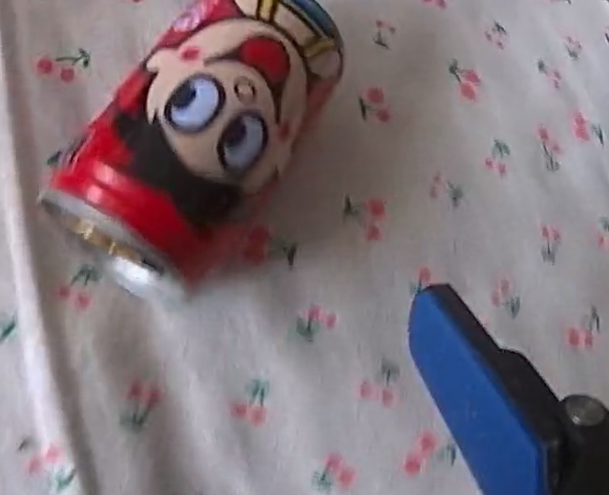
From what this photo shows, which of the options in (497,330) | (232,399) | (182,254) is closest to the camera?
(182,254)

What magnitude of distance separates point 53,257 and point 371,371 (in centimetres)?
10.2

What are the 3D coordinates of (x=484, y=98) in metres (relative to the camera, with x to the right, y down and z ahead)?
(0.075, -0.057, 0.221)

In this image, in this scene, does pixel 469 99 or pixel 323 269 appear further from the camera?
pixel 469 99

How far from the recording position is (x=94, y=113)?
173 millimetres

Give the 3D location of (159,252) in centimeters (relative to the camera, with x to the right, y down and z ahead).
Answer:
(-3.2, 0.1, 12.6)

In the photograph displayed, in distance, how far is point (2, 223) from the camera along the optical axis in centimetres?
15.3

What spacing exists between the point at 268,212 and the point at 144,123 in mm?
63

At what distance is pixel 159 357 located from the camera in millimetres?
160

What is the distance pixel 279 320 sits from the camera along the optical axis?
174 millimetres

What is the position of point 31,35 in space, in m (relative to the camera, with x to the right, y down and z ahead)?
(-0.093, -0.072, 0.172)

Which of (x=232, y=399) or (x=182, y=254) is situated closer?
(x=182, y=254)

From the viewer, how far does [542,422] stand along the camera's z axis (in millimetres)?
78

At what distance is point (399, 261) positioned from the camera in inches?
7.53

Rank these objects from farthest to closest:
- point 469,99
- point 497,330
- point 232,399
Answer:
1. point 469,99
2. point 497,330
3. point 232,399

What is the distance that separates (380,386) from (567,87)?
15.9 cm

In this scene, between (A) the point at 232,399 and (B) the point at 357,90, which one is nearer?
(A) the point at 232,399

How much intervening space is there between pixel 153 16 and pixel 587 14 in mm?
220

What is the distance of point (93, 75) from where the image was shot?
0.580 feet

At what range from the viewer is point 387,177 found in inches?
7.82

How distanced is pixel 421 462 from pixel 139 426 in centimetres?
8.8

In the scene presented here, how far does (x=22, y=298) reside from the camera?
0.15 meters
